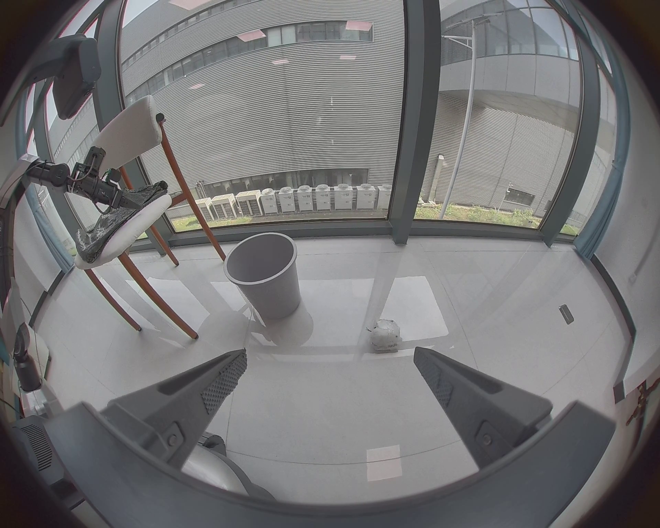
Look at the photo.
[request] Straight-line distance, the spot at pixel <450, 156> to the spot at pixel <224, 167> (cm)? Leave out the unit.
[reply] 84.9
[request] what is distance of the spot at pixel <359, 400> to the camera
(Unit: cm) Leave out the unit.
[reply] 29.5
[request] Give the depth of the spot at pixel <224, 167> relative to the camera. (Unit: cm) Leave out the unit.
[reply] 55.9
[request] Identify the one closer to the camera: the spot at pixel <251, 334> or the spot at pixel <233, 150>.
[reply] spot at pixel <251, 334>
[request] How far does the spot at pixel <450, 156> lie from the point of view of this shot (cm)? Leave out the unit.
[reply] 52.8
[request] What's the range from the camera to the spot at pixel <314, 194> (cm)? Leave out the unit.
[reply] 64.2
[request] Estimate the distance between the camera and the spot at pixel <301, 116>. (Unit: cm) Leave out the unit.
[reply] 45.1
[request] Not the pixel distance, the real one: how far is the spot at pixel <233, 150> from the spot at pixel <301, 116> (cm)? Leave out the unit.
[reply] 26.2
